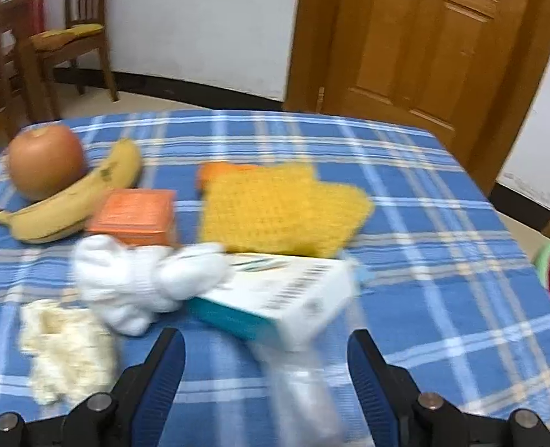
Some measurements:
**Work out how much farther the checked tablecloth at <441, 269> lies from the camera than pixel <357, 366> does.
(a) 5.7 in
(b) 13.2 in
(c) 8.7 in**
a

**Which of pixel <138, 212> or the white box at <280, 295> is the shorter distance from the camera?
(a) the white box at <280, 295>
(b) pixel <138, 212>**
a

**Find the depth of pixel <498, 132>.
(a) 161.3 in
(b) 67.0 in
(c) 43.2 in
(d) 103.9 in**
c

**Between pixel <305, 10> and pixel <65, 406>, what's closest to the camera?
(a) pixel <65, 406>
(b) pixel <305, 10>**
a

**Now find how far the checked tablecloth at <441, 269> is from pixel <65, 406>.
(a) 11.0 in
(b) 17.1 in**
a

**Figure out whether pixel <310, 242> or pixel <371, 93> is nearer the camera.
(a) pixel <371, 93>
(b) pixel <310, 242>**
b

